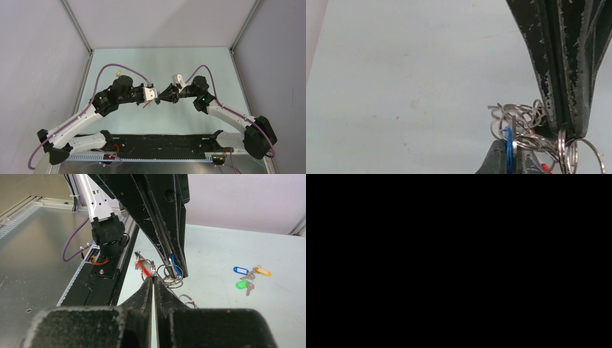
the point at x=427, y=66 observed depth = 54.6 centimeters.
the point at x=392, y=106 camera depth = 56.7 centimeters.
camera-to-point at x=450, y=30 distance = 53.8 centimeters.
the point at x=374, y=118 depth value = 58.3 centimeters.
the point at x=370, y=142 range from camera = 57.4 centimeters.
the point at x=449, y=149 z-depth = 48.6 centimeters.
